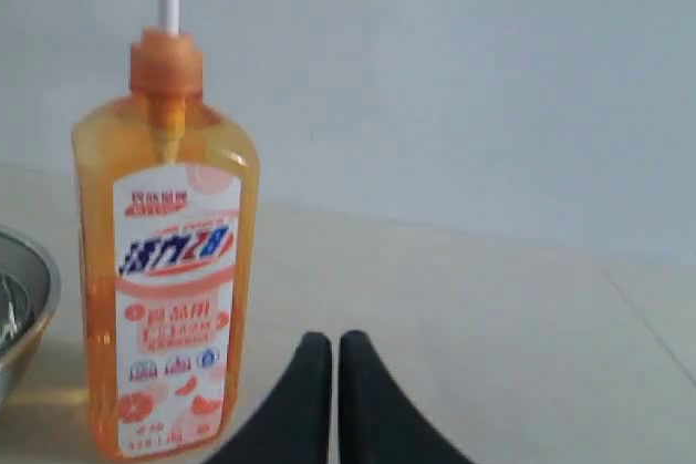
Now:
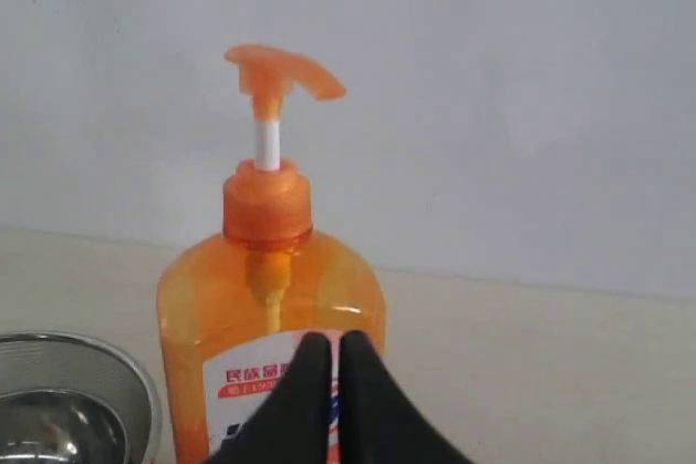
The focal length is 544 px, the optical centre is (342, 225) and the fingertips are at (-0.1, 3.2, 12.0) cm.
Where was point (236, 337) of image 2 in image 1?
[140, 165]
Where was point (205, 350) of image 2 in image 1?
[115, 172]
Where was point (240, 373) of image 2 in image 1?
[143, 196]
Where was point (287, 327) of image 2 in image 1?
[181, 162]
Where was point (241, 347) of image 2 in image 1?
[145, 173]
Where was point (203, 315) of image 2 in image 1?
[113, 146]
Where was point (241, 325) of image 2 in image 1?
[145, 156]
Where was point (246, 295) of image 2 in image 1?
[148, 134]
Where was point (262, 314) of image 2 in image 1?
[162, 150]
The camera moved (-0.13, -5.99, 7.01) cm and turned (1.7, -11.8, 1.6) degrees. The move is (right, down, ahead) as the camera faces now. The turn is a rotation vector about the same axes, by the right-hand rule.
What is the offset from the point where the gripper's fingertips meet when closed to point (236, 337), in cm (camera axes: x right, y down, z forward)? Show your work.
Match in image 1: (140, 165)
Lens distortion: small
Corrected for the turn = (140, 165) rotated by (-1.7, 11.8, -1.6) degrees = (259, 188)
Parallax in y = 188 - 337 = -149 px
Pixels from centre = 188 - 225 = -37 px
Depth = (focal length * move down - pixels from centre * move ahead) / parallax = (544 * (-5.99) - (-37) * 7.01) / (-149) = (-3258.56 - (-259.37)) / (-149) = -2999.19 / (-149) = 20.1 cm
Right of the camera = (x - centre x) * depth / focal length = (236 - 342) * 20.1 / 544 = -3.9 cm
Down from the camera = (y - centre y) * depth / focal length = (337 - 225) * 20.1 / 544 = 4.1 cm
From the fingertips = (right, down, depth) - fingertips = (-3.9, 4.1, 20.1) - (-0.1, 3.2, 12.0) = (-3.8, 0.9, 8.1) cm
Between the fingers? no
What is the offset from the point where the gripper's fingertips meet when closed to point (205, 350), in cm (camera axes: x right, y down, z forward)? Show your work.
Match in image 1: (115, 172)
Lens distortion: small
Corrected for the turn = (115, 172) rotated by (-1.7, 11.8, -1.6) degrees = (237, 195)
Parallax in y = 195 - 350 = -155 px
Pixels from centre = 195 - 225 = -30 px
Depth = (focal length * move down - pixels from centre * move ahead) / parallax = (544 * (-5.99) - (-30) * 7.01) / (-155) = (-3258.56 - (-210.3)) / (-155) = -3048.26 / (-155) = 19.7 cm
Right of the camera = (x - centre x) * depth / focal length = (205 - 342) * 19.7 / 544 = -5.0 cm
Down from the camera = (y - centre y) * depth / focal length = (350 - 225) * 19.7 / 544 = 4.5 cm
From the fingertips = (right, down, depth) - fingertips = (-5.0, 4.5, 19.7) - (-0.1, 3.2, 12.0) = (-4.9, 1.3, 7.7) cm
Between the fingers? no
